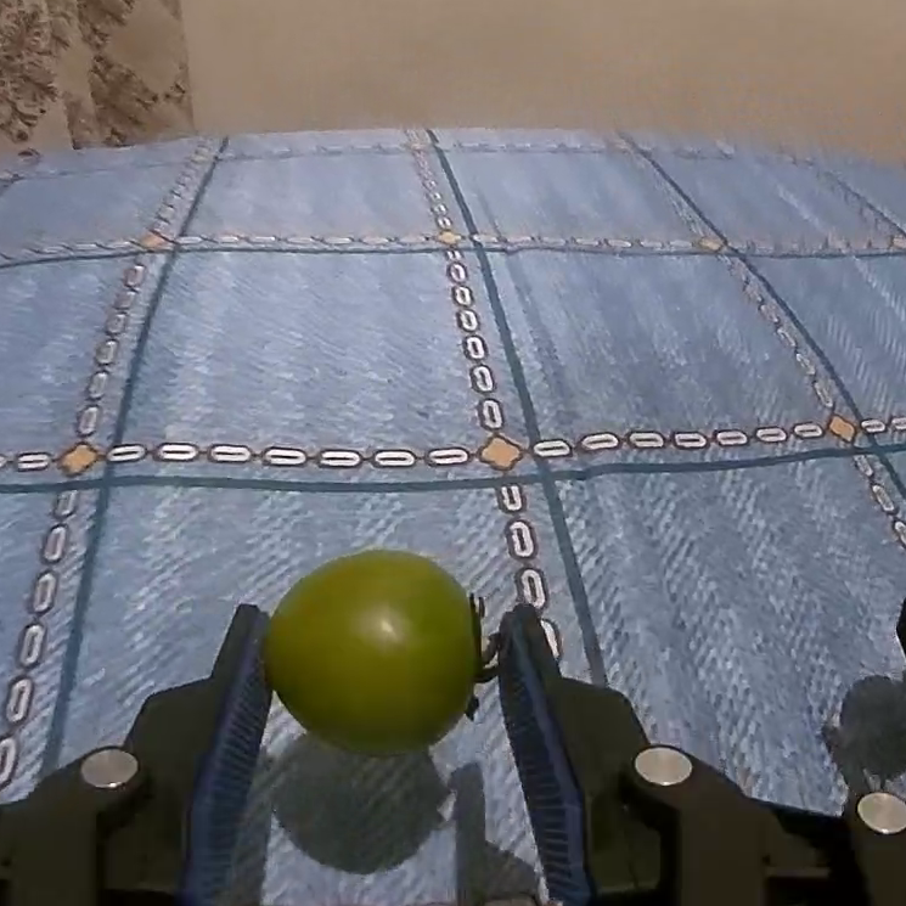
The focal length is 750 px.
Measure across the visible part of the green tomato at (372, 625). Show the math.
Physical size ≈ 3.2 cm
Edges: (372, 551), (372, 754)
Size in pixels = 754 - 551 = 203 px
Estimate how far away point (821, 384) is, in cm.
24.6
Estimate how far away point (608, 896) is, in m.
0.06
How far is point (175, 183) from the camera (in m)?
0.37
